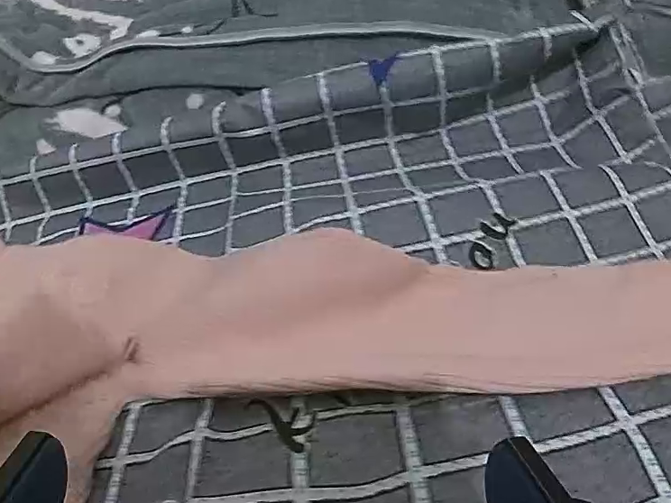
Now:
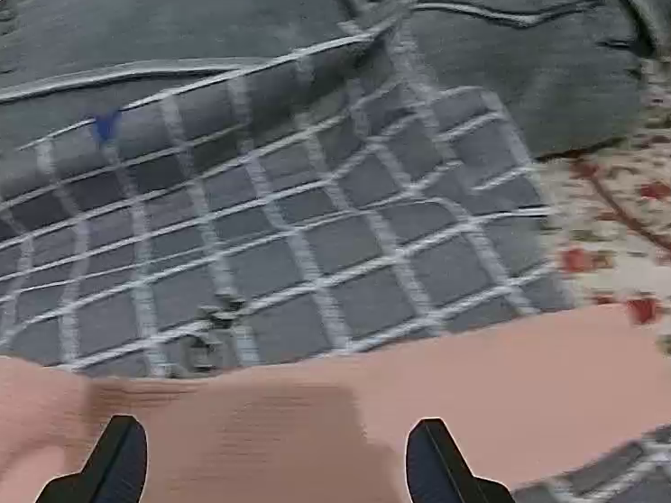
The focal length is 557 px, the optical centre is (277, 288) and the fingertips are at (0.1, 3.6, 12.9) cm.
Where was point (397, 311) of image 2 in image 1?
[631, 240]
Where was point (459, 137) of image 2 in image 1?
[663, 118]
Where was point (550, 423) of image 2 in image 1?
out of view
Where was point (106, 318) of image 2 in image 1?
[395, 222]
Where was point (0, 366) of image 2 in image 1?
[327, 239]
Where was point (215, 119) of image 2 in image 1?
[472, 77]
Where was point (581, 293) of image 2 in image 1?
out of view
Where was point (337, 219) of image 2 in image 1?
[576, 169]
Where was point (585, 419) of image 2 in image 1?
out of view
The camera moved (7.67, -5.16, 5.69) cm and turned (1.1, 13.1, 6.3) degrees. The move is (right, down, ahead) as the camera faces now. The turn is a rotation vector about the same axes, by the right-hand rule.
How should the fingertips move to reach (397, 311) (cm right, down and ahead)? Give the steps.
Match in image 1: (631, 240)
Lens distortion: too large to triangulate
Depth by eye ~ 25.5 cm
Right of the camera = (x - centre x) * depth / focal length = (397 - 277) * 25.5 / 557 = 5.5 cm
Down from the camera = (y - centre y) * depth / focal length = (311 - 288) * 25.5 / 557 = 1.1 cm
Offset = (right, down, depth) - fingertips = (5.5, 1.1, 25.5) - (0.1, 3.6, 12.9) = (5.4, -2.5, 12.6) cm
Between the fingers? no
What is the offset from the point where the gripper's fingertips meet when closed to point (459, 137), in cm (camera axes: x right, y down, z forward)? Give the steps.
Match in image 1: (663, 118)
Lens distortion: too large to triangulate
Depth by eye ~ 31.7 cm
Right of the camera ~ 11.1 cm
Down from the camera ~ -9.2 cm
Offset = (right, down, depth) - fingertips = (11.1, -9.2, 31.7) - (0.1, 3.6, 12.9) = (11.0, -12.8, 18.8) cm
Between the fingers? no
